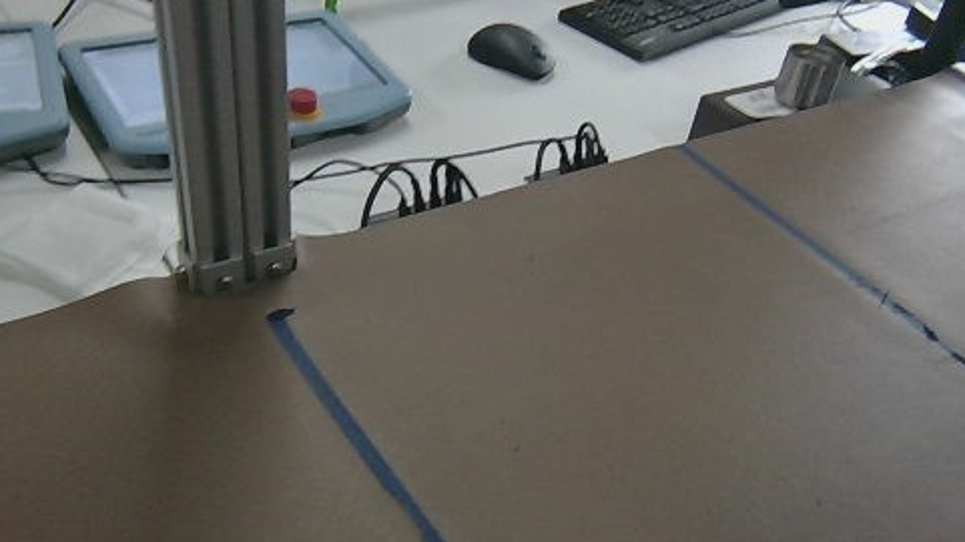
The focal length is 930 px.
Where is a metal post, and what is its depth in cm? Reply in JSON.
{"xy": [217, 61], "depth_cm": 43.3}
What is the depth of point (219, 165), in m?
0.459
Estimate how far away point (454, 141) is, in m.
0.854
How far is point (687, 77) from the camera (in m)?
0.962
